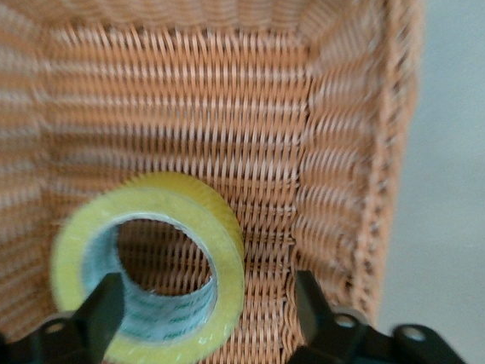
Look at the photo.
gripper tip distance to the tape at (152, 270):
0.089 m
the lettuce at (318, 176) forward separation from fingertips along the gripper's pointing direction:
Not in this picture
